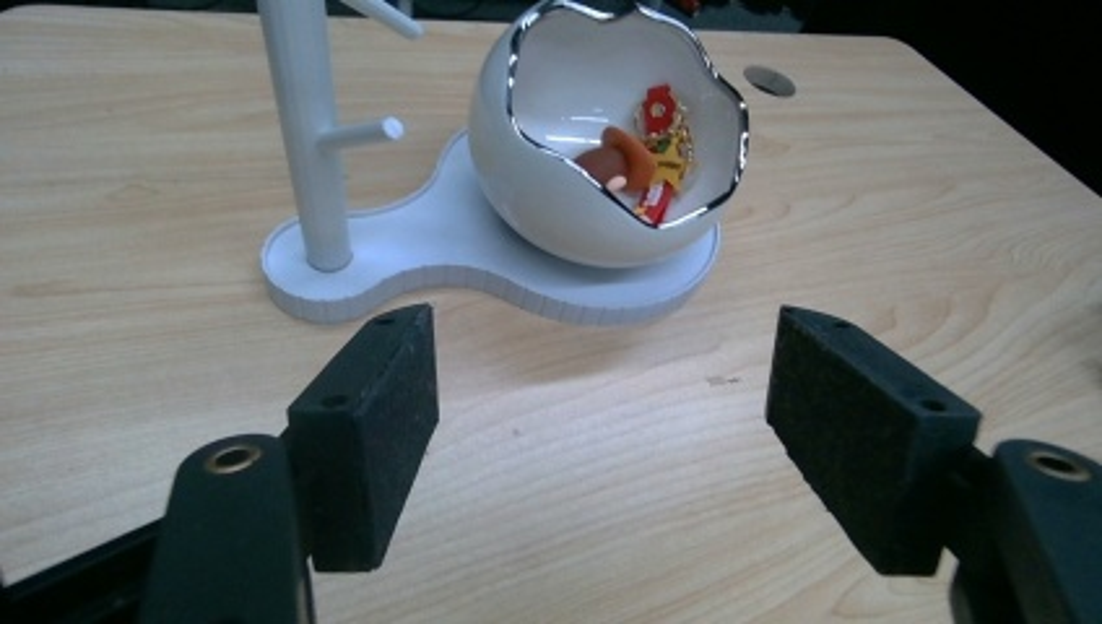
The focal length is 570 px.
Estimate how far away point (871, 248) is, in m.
0.381
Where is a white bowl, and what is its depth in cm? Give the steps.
Position in the image: (575, 63)
Opposite edges: (471, 126), (746, 145)
Apparent size = √((746 − 471)² + (145 − 126)²) = 276 px
Actual size ≈ 13.4 cm
Distance = focal length × actual size / apparent size = 570 × 13.4 / 276 = 27.7 cm
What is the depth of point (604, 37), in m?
0.285
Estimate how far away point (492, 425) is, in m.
0.245
